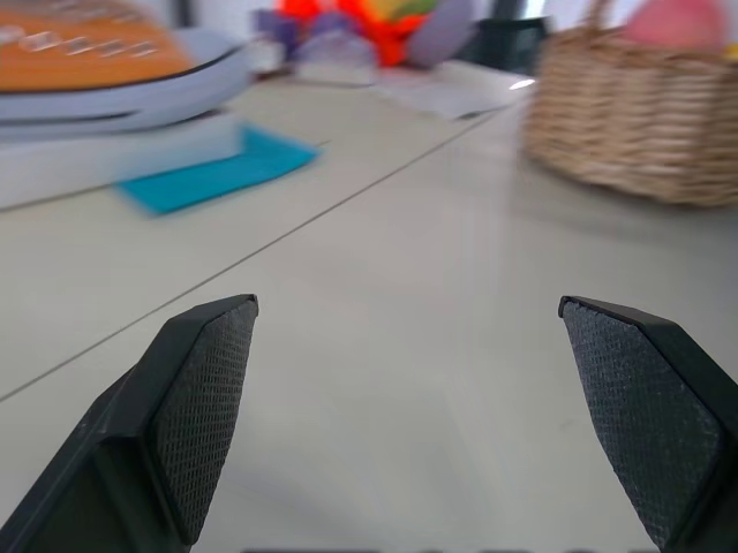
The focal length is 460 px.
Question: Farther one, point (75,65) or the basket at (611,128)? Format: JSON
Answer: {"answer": "basket at (611,128)"}

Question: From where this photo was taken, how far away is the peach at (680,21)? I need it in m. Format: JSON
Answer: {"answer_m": 0.299}

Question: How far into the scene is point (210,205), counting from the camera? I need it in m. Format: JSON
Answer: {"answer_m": 0.293}

